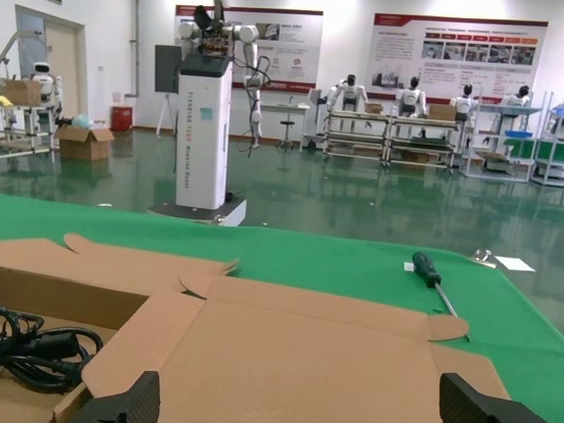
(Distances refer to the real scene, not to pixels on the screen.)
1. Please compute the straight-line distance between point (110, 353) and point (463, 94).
7.12 metres
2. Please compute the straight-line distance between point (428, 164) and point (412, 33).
2.09 metres
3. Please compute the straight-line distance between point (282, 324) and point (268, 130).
6.74 metres
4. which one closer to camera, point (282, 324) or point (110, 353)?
Point (110, 353)
